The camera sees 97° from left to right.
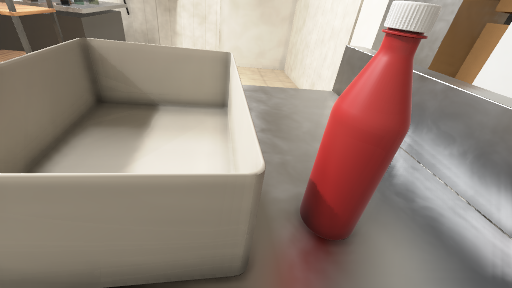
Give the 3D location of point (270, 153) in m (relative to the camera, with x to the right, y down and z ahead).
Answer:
(0.024, 0.016, 0.373)

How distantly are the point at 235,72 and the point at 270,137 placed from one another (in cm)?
13.7

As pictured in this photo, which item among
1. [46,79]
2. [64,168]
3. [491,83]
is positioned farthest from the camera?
[491,83]

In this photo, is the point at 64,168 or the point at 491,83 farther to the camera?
the point at 491,83

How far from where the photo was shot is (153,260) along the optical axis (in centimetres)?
16.8

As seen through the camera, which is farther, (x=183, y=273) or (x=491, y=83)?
(x=491, y=83)

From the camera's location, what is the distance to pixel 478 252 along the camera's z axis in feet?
0.84

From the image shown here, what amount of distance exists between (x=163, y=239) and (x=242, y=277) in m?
0.09

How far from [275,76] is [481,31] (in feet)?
10.72

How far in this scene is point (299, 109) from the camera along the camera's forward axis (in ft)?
1.80

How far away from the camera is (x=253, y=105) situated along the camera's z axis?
535 millimetres

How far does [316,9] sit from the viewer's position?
10.546 ft

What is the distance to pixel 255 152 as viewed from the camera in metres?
0.17

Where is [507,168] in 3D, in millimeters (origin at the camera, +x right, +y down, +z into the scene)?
(316, 31, 284)

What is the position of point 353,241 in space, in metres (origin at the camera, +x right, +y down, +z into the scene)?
(0.107, 0.107, 0.248)

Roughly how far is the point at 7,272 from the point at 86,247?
0.187 ft

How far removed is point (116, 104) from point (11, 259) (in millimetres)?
359

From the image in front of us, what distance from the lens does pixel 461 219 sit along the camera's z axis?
0.974ft

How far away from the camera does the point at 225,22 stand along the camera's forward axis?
13.439 ft

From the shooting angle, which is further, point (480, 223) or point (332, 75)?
point (332, 75)

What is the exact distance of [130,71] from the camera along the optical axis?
425mm

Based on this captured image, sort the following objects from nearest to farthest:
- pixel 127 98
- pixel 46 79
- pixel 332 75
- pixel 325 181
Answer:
pixel 325 181 → pixel 46 79 → pixel 127 98 → pixel 332 75

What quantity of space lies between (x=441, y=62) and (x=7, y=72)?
166.3cm
